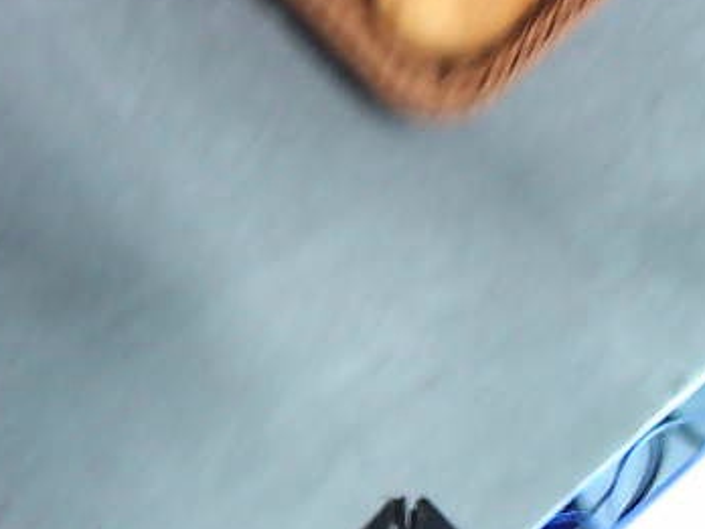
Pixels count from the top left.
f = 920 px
Query: Determine whether the basket at <556, 29> is located at a distance greater than 70 cm from the camera.
Result: no
Query: Where along the depth axis is the surface at <367, 37>, counting from the camera? Tell me briefly.
Result: It's about 43.9 cm away.
Query: Work out how far the surface at <244, 298> is from the camera's viewpoint. Tell me briefly.
Result: The surface at <244, 298> sits about 43.6 cm away.
Query: The surface at <580, 424> — depth? Tell me briefly.
Result: Approximately 43.7 cm.
Query: What's the as-the-crow-flies distance from the basket at <556, 29> to the surface at <381, 361>? Tell me briefly.
Result: About 18.4 cm apart.
Query: Distance of the surface at <120, 110> relative to the surface at <244, 298>? Tell me briefly.
Result: My estimate is 11.2 cm.
